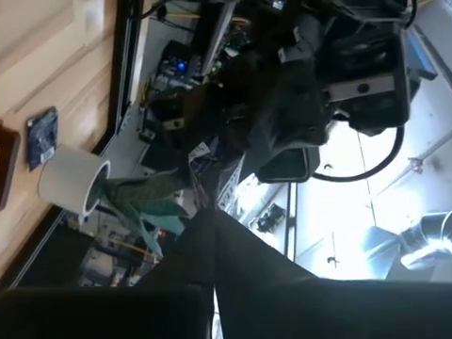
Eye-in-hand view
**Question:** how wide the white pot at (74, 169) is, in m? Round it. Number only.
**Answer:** 0.08

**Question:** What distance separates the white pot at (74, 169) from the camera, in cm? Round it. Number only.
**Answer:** 45

